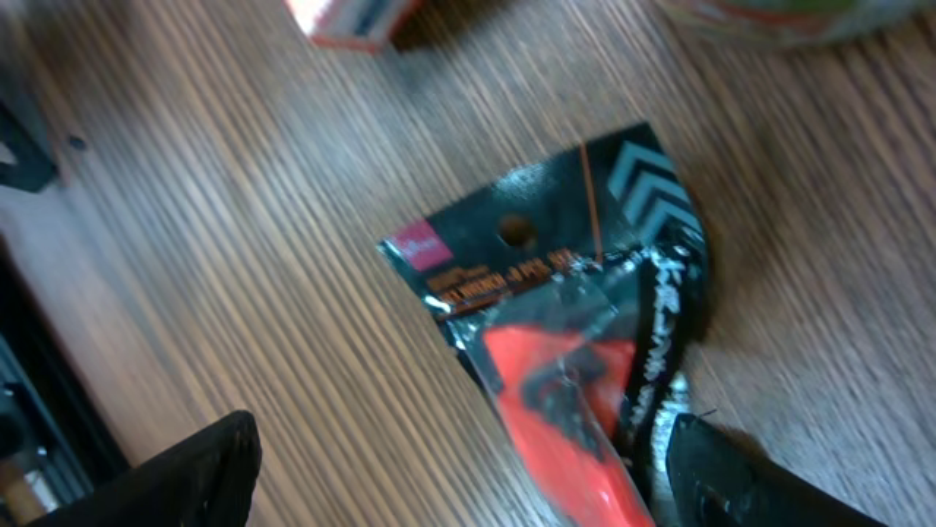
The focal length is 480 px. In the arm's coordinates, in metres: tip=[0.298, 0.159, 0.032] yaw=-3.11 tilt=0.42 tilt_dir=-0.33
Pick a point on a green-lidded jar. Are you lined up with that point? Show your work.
Green-lidded jar: pixel (768, 22)
Spot straight below the gripper: (526, 343)
Error right in the picture ≈ 0.047 m
Error up in the picture ≈ 0.080 m
Picture right, in the arm's axes = (cos(yaw), sin(yaw)) = (cos(-3.11), sin(-3.11)) = (-1.000, -0.032)
Picture up, in the arm's axes = (-sin(yaw), cos(yaw)) = (0.032, -1.000)
Move = error right * picture right + error up * picture up = 0.047 * (-1.000, -0.032) + 0.080 * (0.032, -1.000) = (-0.044, -0.082) m
New position = tip + move = (0.298, 0.159) + (-0.044, -0.082) = (0.254, 0.077) m
Length of the move = sqrt((-0.044)^2 + (-0.082)^2) = 0.093 m
Lined up (within 0.02 m)? 0.093 >= 0.02, so no
